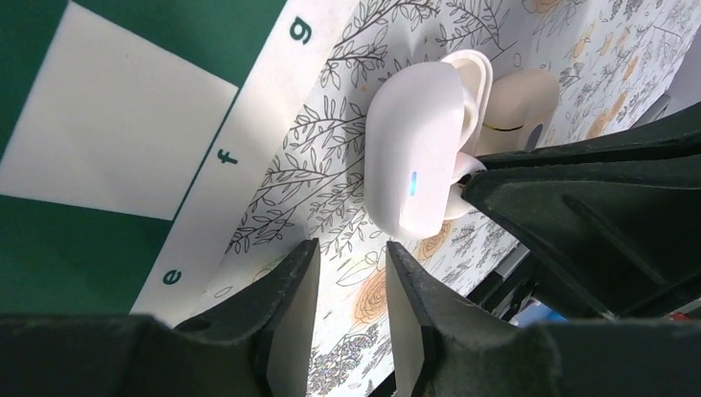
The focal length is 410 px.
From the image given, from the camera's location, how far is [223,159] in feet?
0.346

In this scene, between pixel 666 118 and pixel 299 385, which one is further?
pixel 666 118

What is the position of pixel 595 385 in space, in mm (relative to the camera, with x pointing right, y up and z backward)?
(18, -14, -30)

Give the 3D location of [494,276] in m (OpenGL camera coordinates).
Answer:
(0.129, -0.070, -0.366)

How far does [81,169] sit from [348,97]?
2.90 inches

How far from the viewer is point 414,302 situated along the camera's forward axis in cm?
8.7

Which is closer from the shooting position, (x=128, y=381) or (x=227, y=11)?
(x=128, y=381)

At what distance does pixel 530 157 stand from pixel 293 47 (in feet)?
0.331

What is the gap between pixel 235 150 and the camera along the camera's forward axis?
0.106m

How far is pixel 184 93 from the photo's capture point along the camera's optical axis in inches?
3.53

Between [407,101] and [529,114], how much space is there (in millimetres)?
82

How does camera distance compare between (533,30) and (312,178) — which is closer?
(312,178)

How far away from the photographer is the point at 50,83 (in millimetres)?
72

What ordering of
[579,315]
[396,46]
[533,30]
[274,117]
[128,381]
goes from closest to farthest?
[128,381] < [274,117] < [396,46] < [533,30] < [579,315]

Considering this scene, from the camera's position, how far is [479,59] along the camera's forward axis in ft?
0.467

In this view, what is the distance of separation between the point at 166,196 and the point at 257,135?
1.07 inches

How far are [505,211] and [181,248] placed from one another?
0.114 meters

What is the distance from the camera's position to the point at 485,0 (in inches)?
5.94

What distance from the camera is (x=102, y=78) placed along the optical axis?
7.7cm

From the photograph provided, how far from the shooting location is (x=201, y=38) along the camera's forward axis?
0.283ft

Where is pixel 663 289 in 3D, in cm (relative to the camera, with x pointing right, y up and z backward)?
(11.5, -3.3, -14.9)

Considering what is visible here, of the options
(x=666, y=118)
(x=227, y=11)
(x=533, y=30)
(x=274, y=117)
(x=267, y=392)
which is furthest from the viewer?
(x=533, y=30)

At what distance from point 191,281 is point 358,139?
0.068 metres
